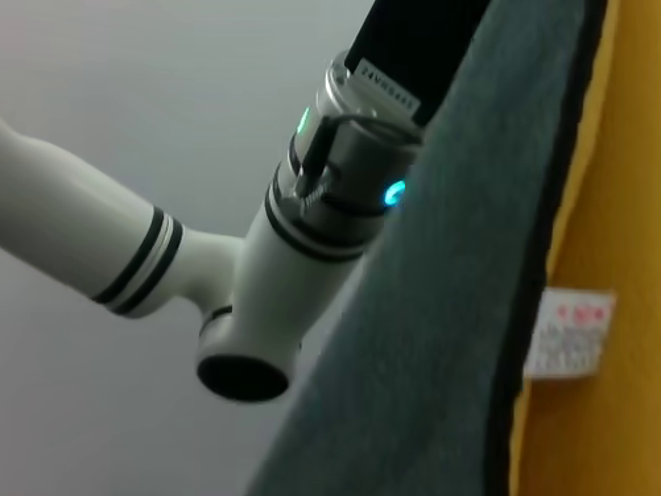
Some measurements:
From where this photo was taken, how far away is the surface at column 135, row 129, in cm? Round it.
59
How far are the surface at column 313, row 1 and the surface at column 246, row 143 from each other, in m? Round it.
0.11
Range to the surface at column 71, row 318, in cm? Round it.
61
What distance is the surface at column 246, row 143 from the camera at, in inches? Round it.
23
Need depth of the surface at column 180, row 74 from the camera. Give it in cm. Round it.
59
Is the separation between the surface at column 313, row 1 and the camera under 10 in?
Nope.
